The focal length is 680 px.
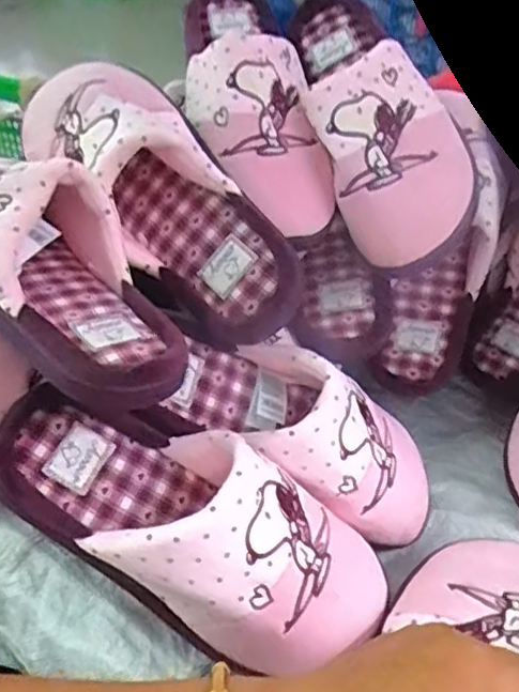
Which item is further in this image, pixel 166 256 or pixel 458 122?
pixel 458 122

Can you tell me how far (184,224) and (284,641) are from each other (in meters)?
0.261

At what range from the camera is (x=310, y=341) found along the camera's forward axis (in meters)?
0.495

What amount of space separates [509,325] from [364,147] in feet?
0.689

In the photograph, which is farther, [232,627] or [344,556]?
[344,556]

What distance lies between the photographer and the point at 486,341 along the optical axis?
573mm

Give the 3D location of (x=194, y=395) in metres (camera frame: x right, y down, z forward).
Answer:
(-0.041, 0.031, 0.425)

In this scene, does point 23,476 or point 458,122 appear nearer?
point 23,476

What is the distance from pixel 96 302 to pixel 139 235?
8.5 cm

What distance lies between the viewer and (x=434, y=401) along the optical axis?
576 millimetres

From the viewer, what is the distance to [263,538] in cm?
34.9

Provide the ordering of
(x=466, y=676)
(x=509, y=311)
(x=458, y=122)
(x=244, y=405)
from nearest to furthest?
(x=466, y=676)
(x=244, y=405)
(x=458, y=122)
(x=509, y=311)

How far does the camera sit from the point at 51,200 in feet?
1.251

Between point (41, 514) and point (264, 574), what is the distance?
4.80 inches

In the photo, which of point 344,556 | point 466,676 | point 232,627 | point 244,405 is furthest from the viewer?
point 244,405

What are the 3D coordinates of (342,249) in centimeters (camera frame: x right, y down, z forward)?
(6.5, -7.5, 52.7)

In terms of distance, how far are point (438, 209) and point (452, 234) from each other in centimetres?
2.1

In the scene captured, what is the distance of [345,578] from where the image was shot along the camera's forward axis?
15.05 inches

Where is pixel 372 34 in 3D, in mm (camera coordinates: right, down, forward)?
(87, -238, 521)

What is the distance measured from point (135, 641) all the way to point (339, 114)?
36.4cm

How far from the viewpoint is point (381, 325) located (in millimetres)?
489

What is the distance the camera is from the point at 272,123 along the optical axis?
46.7 centimetres

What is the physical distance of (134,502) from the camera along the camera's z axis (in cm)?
37.4
